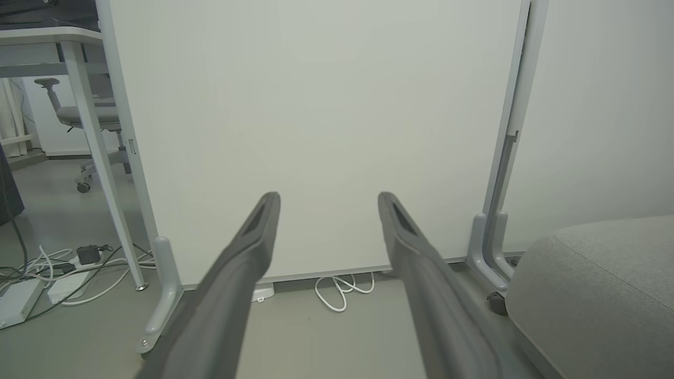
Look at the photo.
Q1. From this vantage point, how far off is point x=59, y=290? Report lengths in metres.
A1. 0.793 metres

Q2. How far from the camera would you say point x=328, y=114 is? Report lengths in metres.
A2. 0.651 metres

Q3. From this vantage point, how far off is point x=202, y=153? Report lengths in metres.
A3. 0.639 metres

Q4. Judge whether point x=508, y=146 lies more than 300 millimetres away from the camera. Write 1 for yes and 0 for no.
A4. 1

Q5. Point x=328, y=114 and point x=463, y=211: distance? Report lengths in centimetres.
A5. 52.3 centimetres

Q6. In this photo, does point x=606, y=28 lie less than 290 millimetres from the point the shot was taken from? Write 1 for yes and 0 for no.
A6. 0

